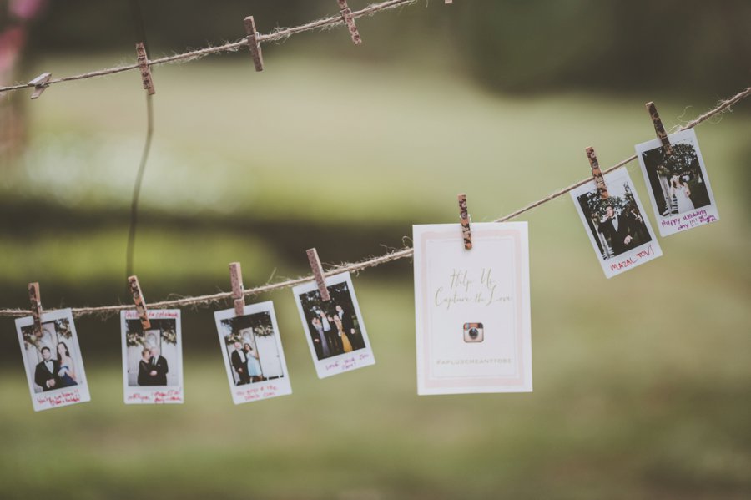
Looking at the picture, what's the actual width of the photo with 'happy wedding' written seen at (677, 183)?
[a] 2 inches [b] 1 inch

a

Looking at the picture, what's the actual width of the photo of group of people seen at (617, 224) (inches)? Round it.

2 inches.

For the log: distance between the photo with 'happy wedding' written seen at (677, 183) and the photo of group of people seen at (617, 224)?
[a] 1 inch [b] 3 inches

b

Tell me the actual length of the photo of group of people seen at (617, 224).
[a] 7 inches [b] 3 inches

b

Length of the wooden clothespin seen at (465, 221)?
[a] 4 inches [b] 6 inches [c] 2 inches

c

